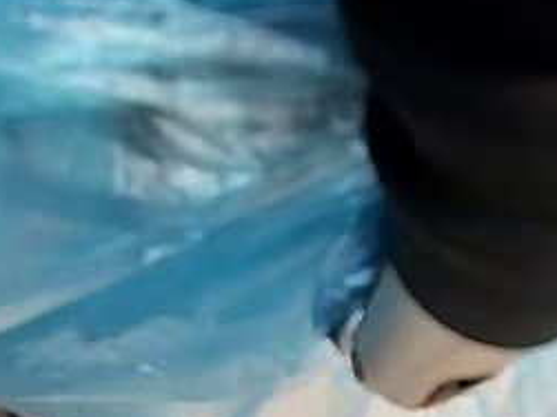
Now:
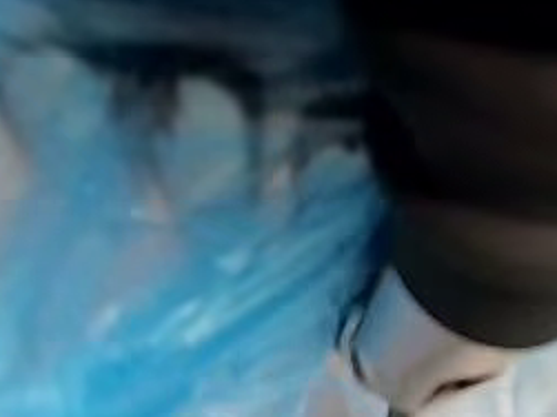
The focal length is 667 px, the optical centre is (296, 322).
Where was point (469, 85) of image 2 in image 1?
on the gripper
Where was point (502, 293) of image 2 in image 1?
on the gripper
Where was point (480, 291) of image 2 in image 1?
on the gripper
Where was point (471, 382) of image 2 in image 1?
on the gripper
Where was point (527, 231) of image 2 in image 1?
on the gripper
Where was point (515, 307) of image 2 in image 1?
on the gripper
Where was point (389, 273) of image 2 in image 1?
on the gripper
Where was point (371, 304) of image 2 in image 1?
on the gripper
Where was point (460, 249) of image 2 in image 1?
on the gripper
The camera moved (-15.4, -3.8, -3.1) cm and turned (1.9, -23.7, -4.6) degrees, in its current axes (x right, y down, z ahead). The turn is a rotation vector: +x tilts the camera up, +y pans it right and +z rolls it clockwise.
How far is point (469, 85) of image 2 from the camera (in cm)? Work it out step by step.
Same point in image 1: it moves with the camera, so can't triangulate
Depth by eye ~ 6.5 cm
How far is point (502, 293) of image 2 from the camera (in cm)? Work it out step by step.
Same point in image 1: it moves with the camera, so can't triangulate
Depth by eye ~ 8.0 cm
